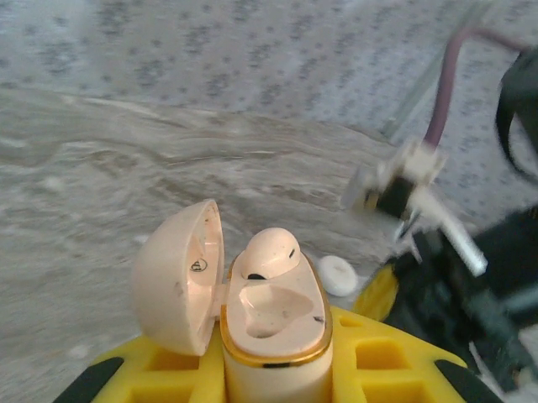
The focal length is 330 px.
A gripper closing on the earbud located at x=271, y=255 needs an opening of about 1.5 centimetres.
